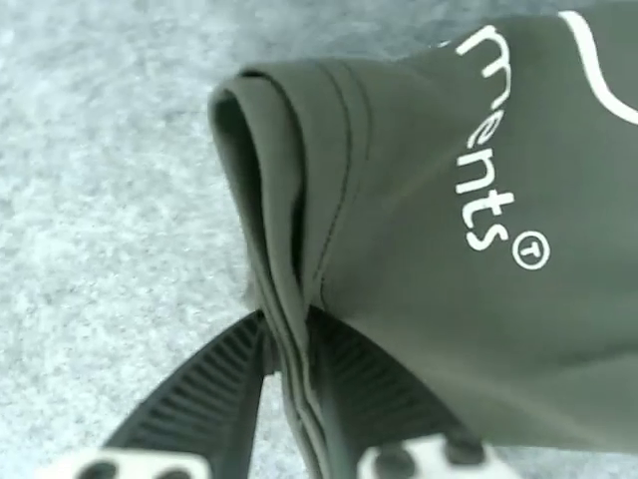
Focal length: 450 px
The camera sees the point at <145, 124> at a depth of 155 millimeters.
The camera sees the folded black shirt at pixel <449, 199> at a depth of 152 millimeters.
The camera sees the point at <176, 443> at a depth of 81 millimeters.
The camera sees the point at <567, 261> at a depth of 156 millimeters.
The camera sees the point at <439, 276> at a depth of 160 millimeters.
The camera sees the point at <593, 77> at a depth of 136 millimeters.
